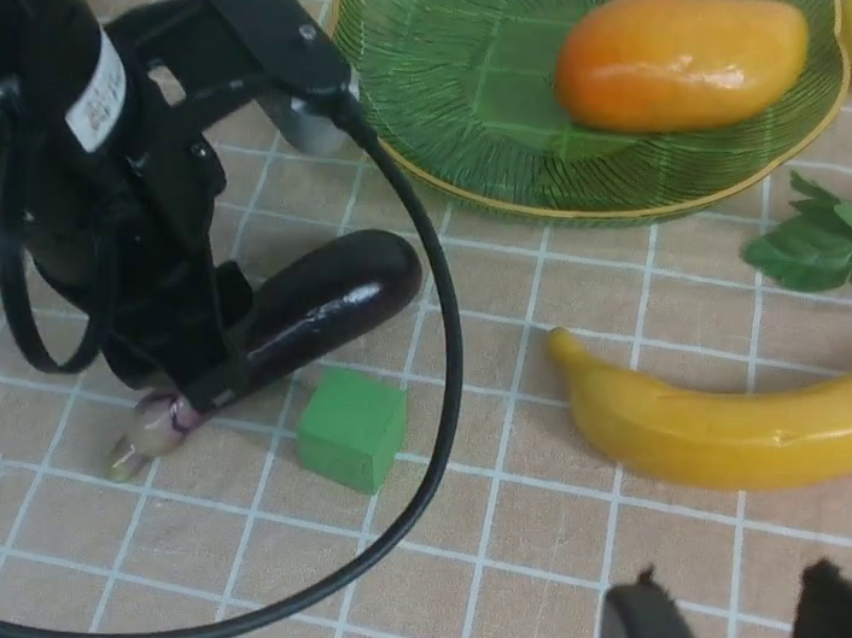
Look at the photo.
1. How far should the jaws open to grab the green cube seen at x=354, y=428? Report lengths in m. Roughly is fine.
Roughly 0.05 m.
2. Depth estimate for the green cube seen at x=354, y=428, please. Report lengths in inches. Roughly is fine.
About 17 in from the camera.
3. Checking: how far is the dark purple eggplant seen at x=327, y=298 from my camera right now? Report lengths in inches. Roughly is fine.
19 in from the camera.
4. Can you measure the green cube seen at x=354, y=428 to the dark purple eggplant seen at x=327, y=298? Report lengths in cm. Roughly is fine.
I get 7 cm.
